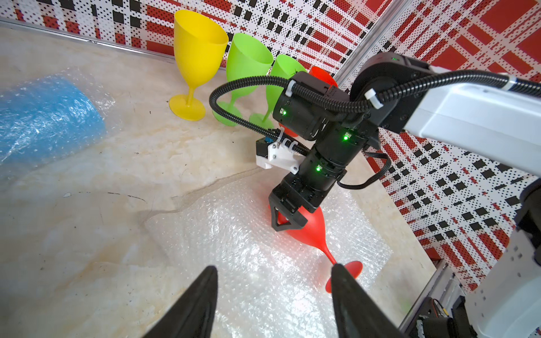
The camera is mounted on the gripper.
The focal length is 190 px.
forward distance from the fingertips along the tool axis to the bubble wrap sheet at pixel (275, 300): 115 millimetres
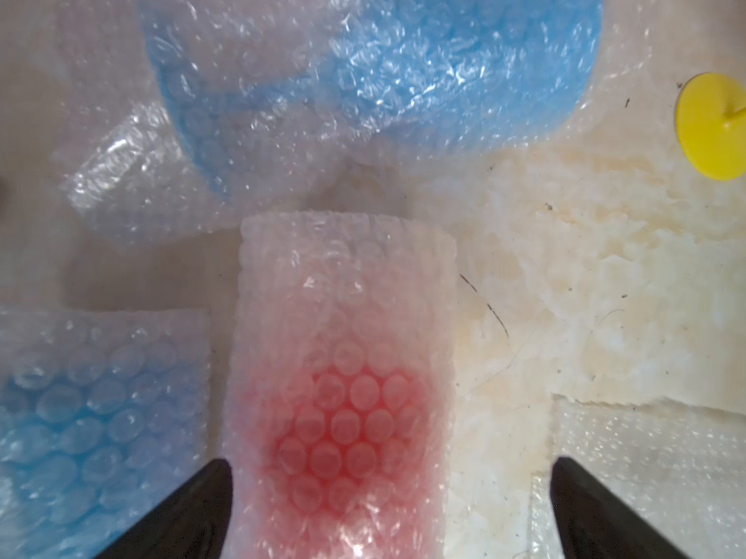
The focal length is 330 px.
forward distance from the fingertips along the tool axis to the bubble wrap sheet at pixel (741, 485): 86 millimetres
